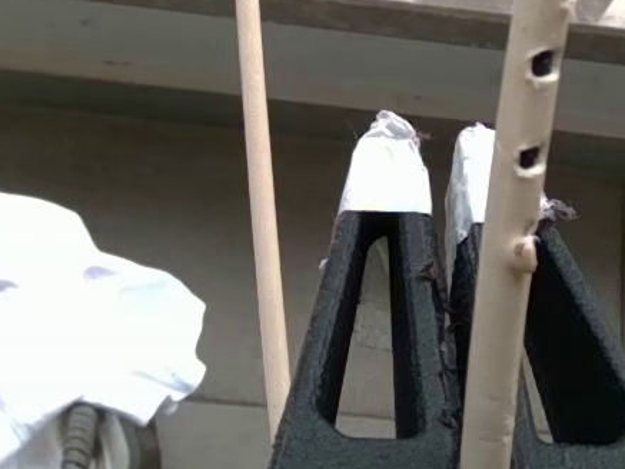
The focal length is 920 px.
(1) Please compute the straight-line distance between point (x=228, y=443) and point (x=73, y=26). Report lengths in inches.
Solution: 13.4 in
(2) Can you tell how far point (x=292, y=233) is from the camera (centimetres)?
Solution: 79.8 cm
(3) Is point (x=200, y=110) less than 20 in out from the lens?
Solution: no
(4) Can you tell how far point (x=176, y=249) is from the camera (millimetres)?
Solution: 787 mm
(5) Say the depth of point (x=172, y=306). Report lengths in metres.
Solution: 0.464 m
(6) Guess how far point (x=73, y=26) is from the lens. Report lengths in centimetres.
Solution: 64.0 cm
